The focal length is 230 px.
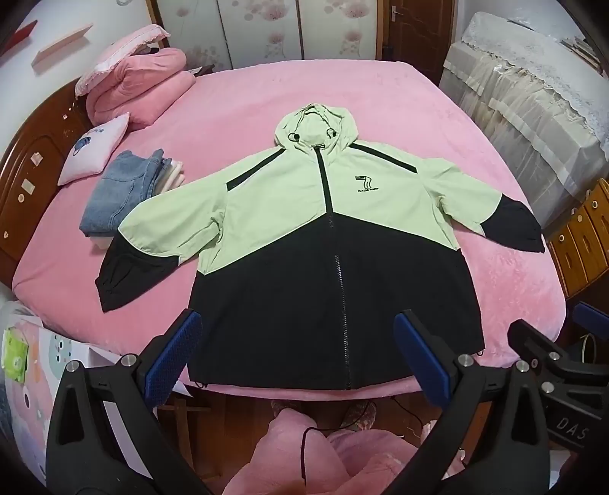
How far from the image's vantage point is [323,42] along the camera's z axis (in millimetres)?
1911
